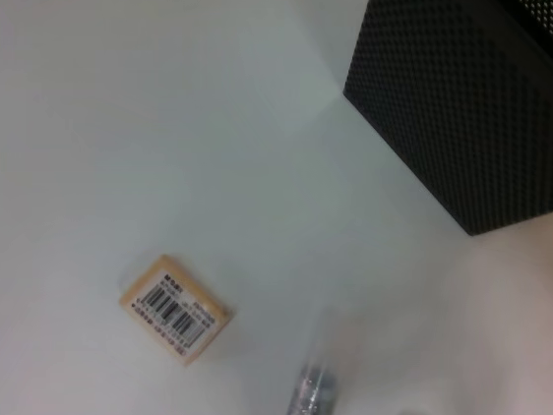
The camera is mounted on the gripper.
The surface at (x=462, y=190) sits 18.1 cm from the camera.
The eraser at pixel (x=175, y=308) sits 20.3 cm from the camera.
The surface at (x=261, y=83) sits 21.9 cm from the camera.
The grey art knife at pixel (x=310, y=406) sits 19.8 cm from the camera.
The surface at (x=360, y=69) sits 18.3 cm from the camera.
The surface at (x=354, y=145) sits 21.5 cm from the camera.
